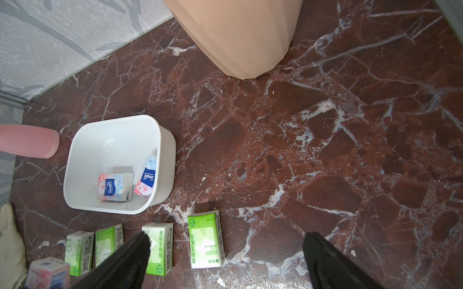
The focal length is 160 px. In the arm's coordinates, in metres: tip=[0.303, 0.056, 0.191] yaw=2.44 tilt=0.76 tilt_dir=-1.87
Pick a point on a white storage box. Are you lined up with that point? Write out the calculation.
White storage box: pixel (111, 146)
Where the gripper would land if lowered vertically: (266, 204)
Offset right in the image ≈ -0.369 m
Offset up in the image ≈ 0.115 m
Image right, in the arm's axes = (cos(yaw), sin(yaw)) = (cos(2.44), sin(2.44)) = (-0.764, 0.645)
Image up, in the arm's axes = (-sin(yaw), cos(yaw)) = (-0.645, -0.764)
Move = offset right × image right + offset up × image up = -0.369 × (-0.764, 0.645) + 0.115 × (-0.645, -0.764) = (0.208, -0.326) m
New position = tip + move = (0.303, 0.056) + (0.208, -0.326) = (0.511, -0.270) m
Length of the move = √(0.208² + (-0.326)²) = 0.387 m
Lined up (within 0.02 m)? 0.387 ≥ 0.02, so no
